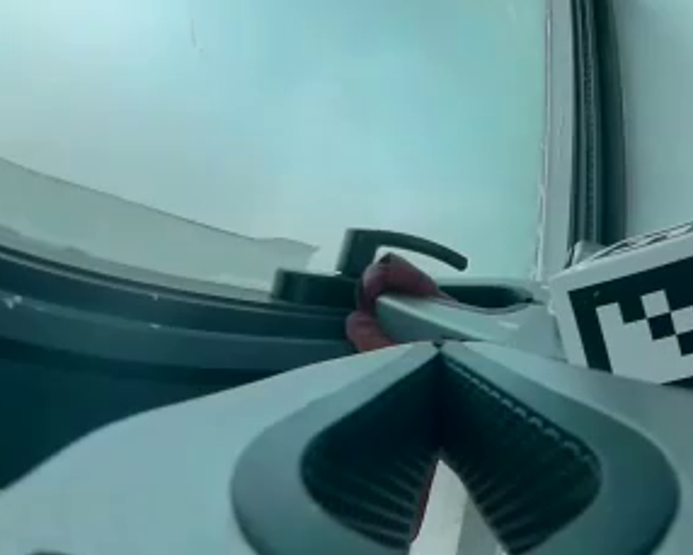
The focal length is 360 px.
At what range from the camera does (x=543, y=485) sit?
0.248 feet

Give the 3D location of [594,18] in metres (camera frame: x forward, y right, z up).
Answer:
(0.488, 0.484, 0.496)

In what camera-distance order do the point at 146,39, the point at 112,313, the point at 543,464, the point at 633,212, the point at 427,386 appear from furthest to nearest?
the point at 633,212
the point at 146,39
the point at 112,313
the point at 427,386
the point at 543,464

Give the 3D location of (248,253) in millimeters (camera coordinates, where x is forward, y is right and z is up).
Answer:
(269, -70, 16)

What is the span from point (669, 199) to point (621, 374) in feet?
1.793

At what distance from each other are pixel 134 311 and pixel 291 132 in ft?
0.575

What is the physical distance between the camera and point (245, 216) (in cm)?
26.6

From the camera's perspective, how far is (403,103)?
1.107ft

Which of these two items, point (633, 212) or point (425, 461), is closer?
point (425, 461)

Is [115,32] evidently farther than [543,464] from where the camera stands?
Yes

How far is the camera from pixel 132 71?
0.671 feet

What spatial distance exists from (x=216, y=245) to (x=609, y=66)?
27.84 inches

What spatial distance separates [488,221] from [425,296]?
0.902 feet

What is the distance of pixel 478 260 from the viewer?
442mm

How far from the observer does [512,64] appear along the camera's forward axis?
458 mm

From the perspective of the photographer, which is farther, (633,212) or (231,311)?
(633,212)

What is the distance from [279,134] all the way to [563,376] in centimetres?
25.3

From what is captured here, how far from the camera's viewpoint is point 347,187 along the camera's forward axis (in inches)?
12.33

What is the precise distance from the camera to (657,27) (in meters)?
0.420

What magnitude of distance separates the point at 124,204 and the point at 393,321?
179mm

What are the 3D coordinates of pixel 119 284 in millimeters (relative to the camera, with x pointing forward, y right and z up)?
(181, -113, -8)

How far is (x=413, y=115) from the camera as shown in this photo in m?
0.348

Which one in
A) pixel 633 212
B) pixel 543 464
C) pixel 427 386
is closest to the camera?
pixel 543 464
